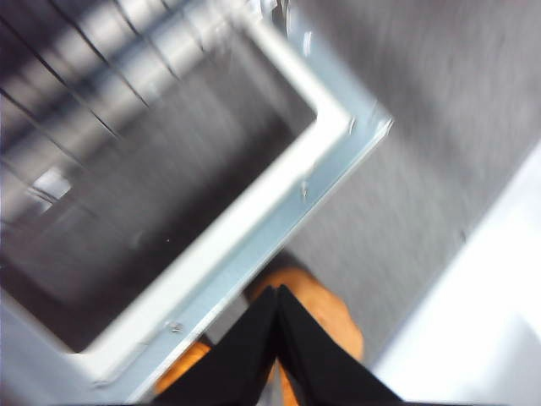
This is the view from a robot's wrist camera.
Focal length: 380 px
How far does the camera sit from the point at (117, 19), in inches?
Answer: Roughly 8.9 in
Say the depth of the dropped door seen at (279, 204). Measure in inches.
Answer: Roughly 10.4 in
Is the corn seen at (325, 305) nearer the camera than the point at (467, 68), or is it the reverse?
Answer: The corn seen at (325, 305)
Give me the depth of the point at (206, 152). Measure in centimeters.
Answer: Roughly 30.0 cm
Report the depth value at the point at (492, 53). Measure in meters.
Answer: Roughly 0.391 m
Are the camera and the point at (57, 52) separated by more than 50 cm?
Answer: No
